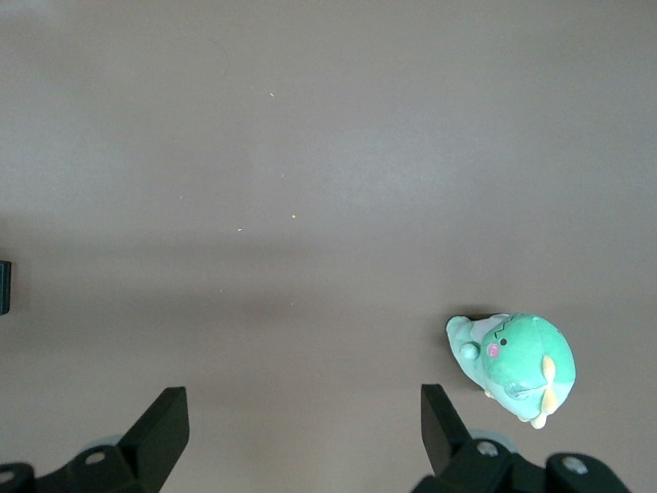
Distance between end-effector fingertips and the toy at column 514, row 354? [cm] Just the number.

37.1

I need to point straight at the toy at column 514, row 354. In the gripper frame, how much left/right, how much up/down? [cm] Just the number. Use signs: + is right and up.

[22.5, -9.6]

